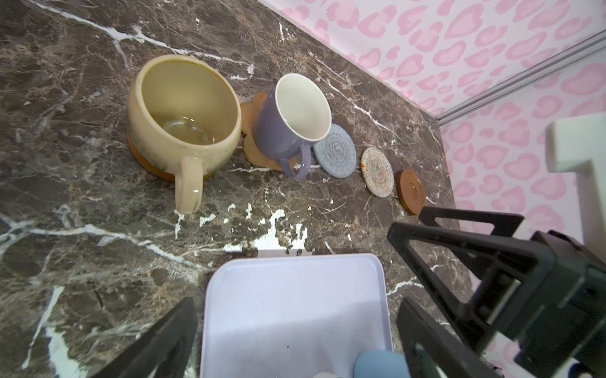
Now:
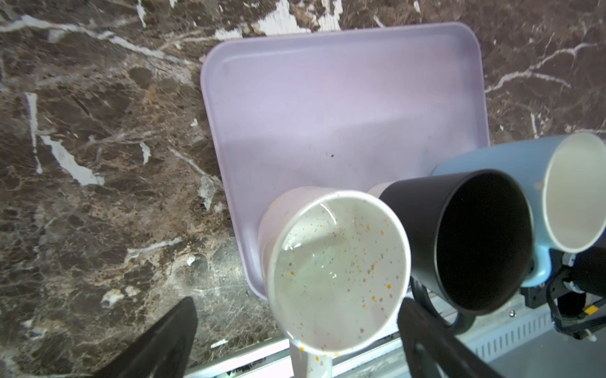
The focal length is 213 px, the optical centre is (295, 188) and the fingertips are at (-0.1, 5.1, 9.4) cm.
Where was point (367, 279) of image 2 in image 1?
out of view
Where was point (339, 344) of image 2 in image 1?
out of view
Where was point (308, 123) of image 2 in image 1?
[275, 318]
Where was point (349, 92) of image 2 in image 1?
[306, 295]
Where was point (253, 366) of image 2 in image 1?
out of view
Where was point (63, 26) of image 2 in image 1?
[115, 234]
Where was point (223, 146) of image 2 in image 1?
[210, 337]
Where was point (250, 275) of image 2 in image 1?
out of view
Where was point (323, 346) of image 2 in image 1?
out of view
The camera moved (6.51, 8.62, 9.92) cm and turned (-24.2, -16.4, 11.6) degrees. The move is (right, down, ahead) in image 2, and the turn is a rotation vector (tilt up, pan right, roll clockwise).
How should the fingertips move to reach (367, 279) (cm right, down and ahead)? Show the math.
In image 1: out of view, so can't triangulate
Depth by eye ≈ 14.9 cm
Right of the camera ≈ 5.1 cm
Down from the camera ≈ 6.0 cm
From the fingertips = (right, down, depth) - fingertips = (5.1, 6.0, 14.9) - (-0.1, 5.1, 9.4) = (5.2, 0.9, 5.5) cm
Would the fingertips close on that exact spot? no
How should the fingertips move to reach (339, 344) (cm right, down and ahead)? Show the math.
In image 1: out of view, so can't triangulate
Depth by eye ≈ 12.4 cm
Right of the camera ≈ 2.6 cm
Down from the camera ≈ 8.6 cm
From the fingertips = (right, down, depth) - fingertips = (2.6, 8.6, 12.4) - (-0.1, 5.1, 9.4) = (2.7, 3.5, 3.0) cm
Would the fingertips close on that exact spot? no
